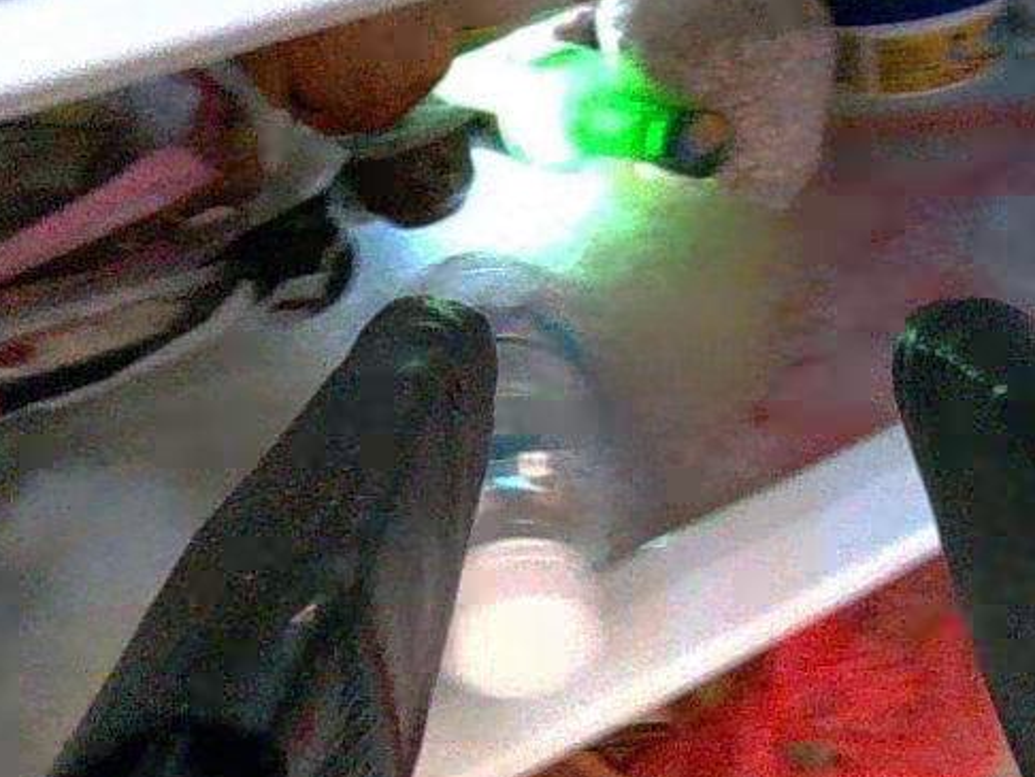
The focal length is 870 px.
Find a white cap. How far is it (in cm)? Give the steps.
Location: (527, 616)
Edges: (522, 539), (522, 697)
Span in the image = 697 - 539 = 158 px
Physical span ≈ 3.2 cm
Depth = focal length × physical span / span in the image = 870 × 3.2 / 158 = 17.6 cm
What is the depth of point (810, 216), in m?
0.358
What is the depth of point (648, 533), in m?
0.228
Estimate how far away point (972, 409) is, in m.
0.084
